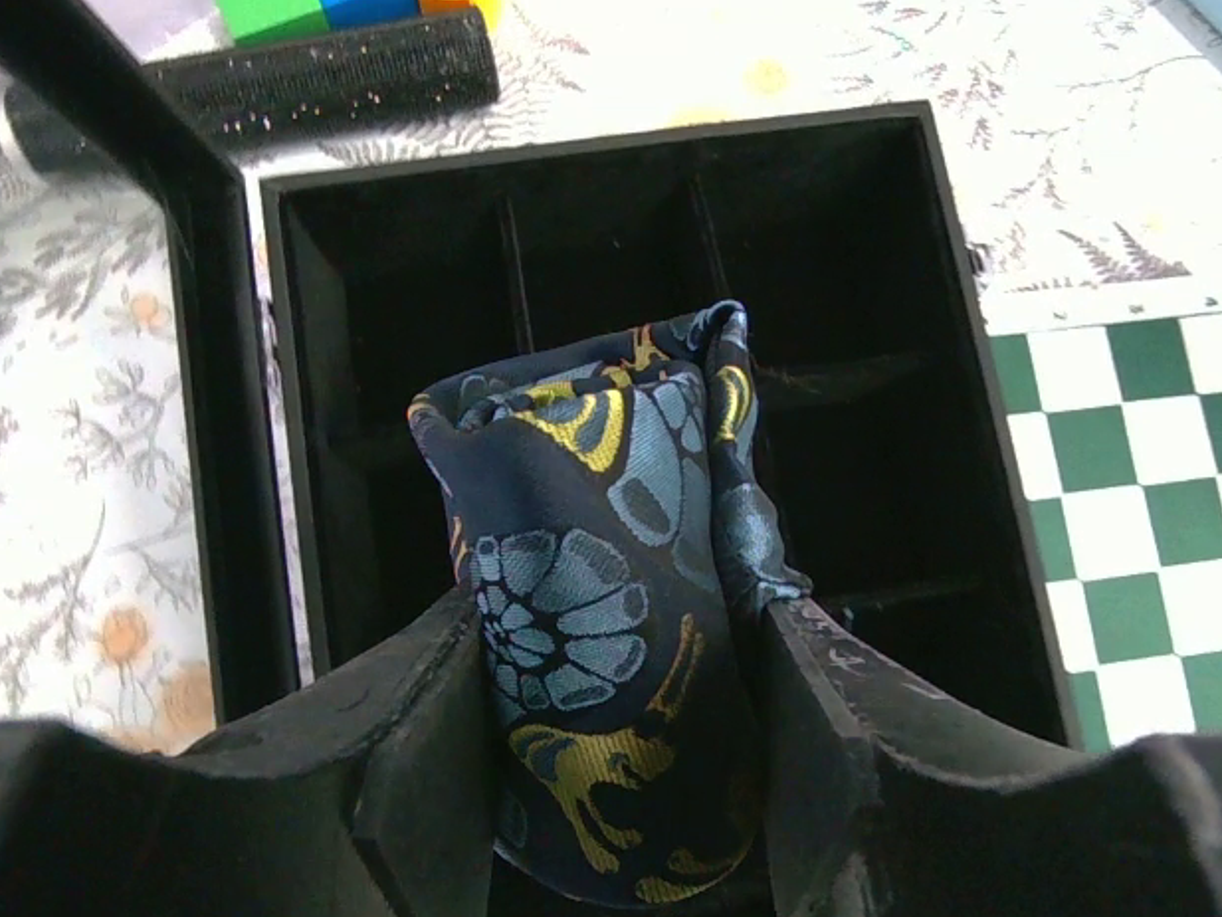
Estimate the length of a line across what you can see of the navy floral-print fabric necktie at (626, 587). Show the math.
Physical span ≈ 8.2 cm
Opposite edges: (576, 342), (689, 893)
Span in pixels = √((689 − 576)² + (893 − 342)²) = 562 px
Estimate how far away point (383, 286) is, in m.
0.35
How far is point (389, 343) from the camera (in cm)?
35.1
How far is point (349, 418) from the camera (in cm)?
32.5
